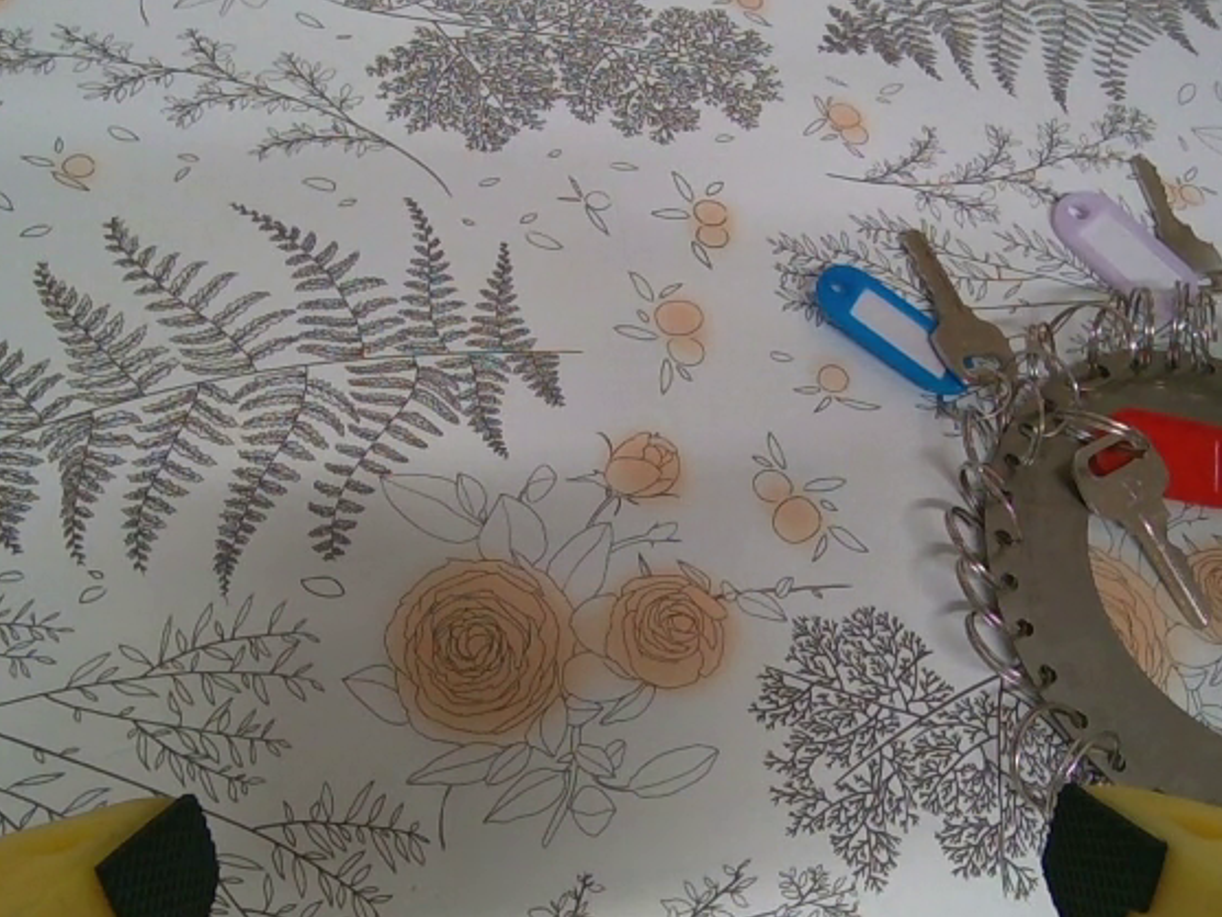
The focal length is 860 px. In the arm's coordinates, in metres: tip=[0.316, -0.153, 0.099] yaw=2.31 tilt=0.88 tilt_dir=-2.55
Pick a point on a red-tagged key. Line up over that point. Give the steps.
Red-tagged key: pixel (1209, 461)
Spot straight below the gripper: (555, 863)
Offset right in the picture ≈ 0.170 m
Offset up in the picture ≈ 0.096 m
Picture right, in the arm's axes = (cos(yaw), sin(yaw)) = (cos(2.31), sin(2.31)) = (-0.674, 0.739)
Picture up, in the arm's axes = (-sin(yaw), cos(yaw)) = (-0.739, -0.674)
Move = offset right · picture right + offset up · picture up = 0.170 · (-0.674, 0.739) + 0.096 · (-0.739, -0.674) = (-0.186, 0.061) m
New position = tip + move = (0.316, -0.153) + (-0.186, 0.061) = (0.130, -0.092) m
Distance to move = √((-0.186)² + 0.061²) = 0.196 m
Lined up to begin with (within 0.02 m)? 0.196 ≥ 0.02, so no
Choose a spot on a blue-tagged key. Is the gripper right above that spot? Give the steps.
Blue-tagged key: pixel (858, 303)
Spot straight below the gripper: (555, 863)
Offset right in the picture ≈ 0.079 m
Offset up in the picture ≈ 0.138 m
Picture right, in the arm's axes = (cos(yaw), sin(yaw)) = (cos(2.31), sin(2.31)) = (-0.674, 0.739)
Picture up, in the arm's axes = (-sin(yaw), cos(yaw)) = (-0.739, -0.674)
Move = offset right · picture right + offset up · picture up = 0.079 · (-0.674, 0.739) + 0.138 · (-0.739, -0.674) = (-0.155, -0.035) m
New position = tip + move = (0.316, -0.153) + (-0.155, -0.035) = (0.161, -0.188) m
Distance to move = √((-0.155)² + (-0.035)²) = 0.159 m
Lined up (within 0.02 m)? 0.159 ≥ 0.02, so no
